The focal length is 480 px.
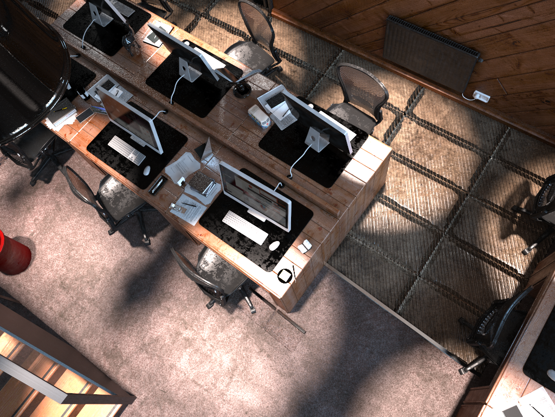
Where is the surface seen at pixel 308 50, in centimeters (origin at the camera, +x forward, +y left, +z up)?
(594, -38, 195)

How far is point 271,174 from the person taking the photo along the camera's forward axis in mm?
4465

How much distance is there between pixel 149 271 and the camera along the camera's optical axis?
16.7 ft

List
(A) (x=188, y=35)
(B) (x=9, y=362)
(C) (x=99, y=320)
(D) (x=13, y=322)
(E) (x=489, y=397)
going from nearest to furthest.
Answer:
(B) (x=9, y=362), (E) (x=489, y=397), (D) (x=13, y=322), (C) (x=99, y=320), (A) (x=188, y=35)

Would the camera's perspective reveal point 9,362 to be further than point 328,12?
No

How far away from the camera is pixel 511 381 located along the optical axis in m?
3.63

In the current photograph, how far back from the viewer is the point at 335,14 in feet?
18.1

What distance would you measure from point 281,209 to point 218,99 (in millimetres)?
1610

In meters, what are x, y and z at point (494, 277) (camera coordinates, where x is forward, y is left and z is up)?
(4.65, -2.10, -0.66)

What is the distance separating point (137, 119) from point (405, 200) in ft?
9.18

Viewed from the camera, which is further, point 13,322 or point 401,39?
point 401,39

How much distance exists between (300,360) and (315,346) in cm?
19

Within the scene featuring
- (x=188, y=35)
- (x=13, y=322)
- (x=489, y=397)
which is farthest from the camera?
(x=188, y=35)

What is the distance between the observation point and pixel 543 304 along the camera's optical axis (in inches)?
150

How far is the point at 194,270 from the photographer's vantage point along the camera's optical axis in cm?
420

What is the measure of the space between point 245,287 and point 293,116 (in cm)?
178

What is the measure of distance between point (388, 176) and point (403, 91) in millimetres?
1100

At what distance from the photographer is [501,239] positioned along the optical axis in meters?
4.78

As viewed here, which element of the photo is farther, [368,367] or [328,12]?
[328,12]

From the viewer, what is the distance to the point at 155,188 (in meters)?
4.60

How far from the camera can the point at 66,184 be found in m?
5.61

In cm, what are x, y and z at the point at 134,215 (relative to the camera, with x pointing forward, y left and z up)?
(535, 159, -8)

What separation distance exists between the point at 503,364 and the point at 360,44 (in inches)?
149
